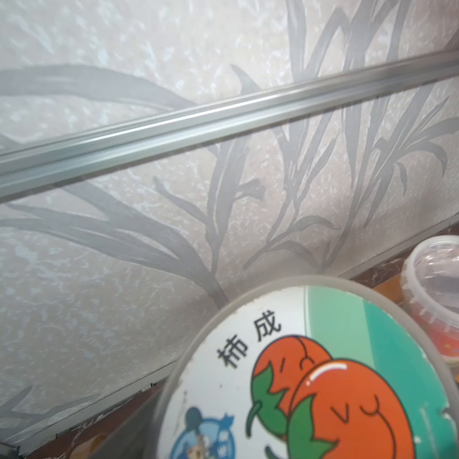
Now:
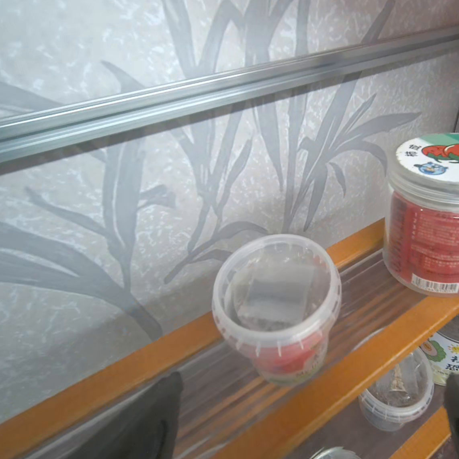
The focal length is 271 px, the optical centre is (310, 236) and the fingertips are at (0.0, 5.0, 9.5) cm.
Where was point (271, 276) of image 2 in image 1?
[450, 271]
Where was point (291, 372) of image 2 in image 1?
out of view
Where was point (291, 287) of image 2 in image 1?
out of view
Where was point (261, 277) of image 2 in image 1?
[441, 271]
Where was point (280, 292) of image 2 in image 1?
out of view
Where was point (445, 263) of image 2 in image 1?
out of view
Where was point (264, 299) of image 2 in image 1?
[453, 291]
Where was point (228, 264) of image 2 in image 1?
[407, 260]
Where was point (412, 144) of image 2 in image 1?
out of view
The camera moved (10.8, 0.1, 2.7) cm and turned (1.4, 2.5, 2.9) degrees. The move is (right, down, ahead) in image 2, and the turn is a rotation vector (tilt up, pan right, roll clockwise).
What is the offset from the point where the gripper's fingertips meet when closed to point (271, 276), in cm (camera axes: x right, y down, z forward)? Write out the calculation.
Match in image 1: (450, 271)
Lens distortion: small
With the camera's turn undone = (450, 271) rotated by (-1.4, -2.5, -2.9) degrees = (437, 270)
Shift in x = 437 - 271 = 166 px
Pixels from centre = 437 - 310 = 127 px
Depth = (focal length * move right - pixels from centre * move ahead) / shift = (271 * 10.8 - 127 * 2.7) / 166 = (2926.8 - 342.9) / 166 = 2583.9 / 166 = 15.6 cm
Right of the camera = (x - centre x) * depth / focal length = (271 - 310) * 15.6 / 271 = -2.2 cm
Down from the camera = (y - centre y) * depth / focal length = (276 - 236) * 15.6 / 271 = 2.3 cm
From the fingertips = (right, down, depth) - fingertips = (-2.2, 2.3, 15.6) - (0.0, 5.0, 9.5) = (-2.2, -2.7, 6.1) cm
Between the fingers? no
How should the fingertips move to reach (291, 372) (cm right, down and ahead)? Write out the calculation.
Match in image 1: out of view, so can't triangulate
Estimated depth ≈ 15.6 cm
Right of the camera ≈ -1.1 cm
Down from the camera ≈ 7.3 cm
From the fingertips = (right, down, depth) - fingertips = (-1.1, 7.3, 15.6) - (0.0, 5.0, 9.5) = (-1.1, 2.3, 6.1) cm
Between the fingers? no
